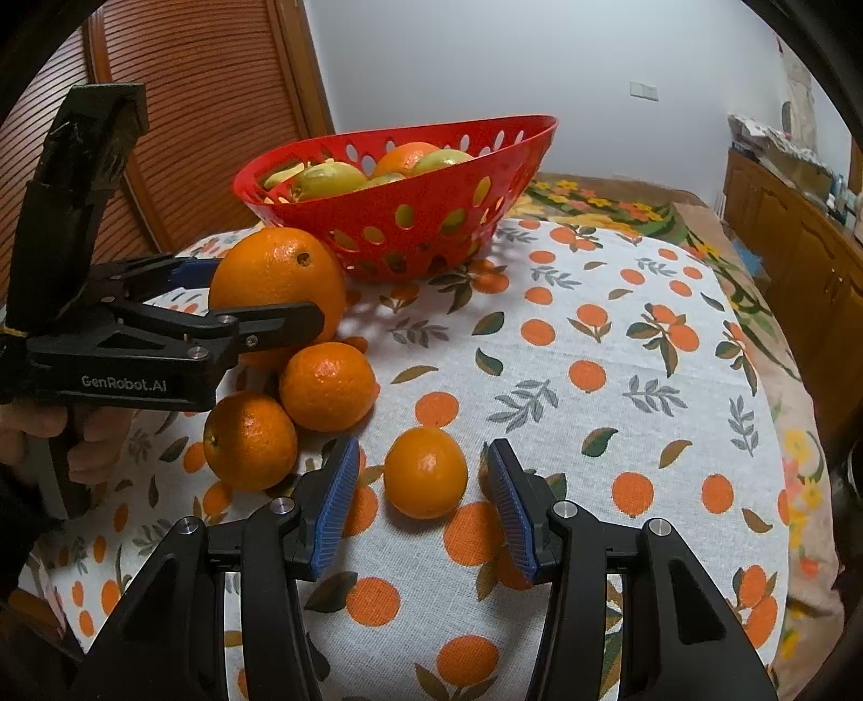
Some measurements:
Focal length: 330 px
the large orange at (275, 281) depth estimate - 13.4cm
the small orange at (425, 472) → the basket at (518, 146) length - 15.4cm
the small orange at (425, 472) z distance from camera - 11.1cm
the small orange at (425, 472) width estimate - 3.1cm
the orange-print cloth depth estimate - 16.5cm
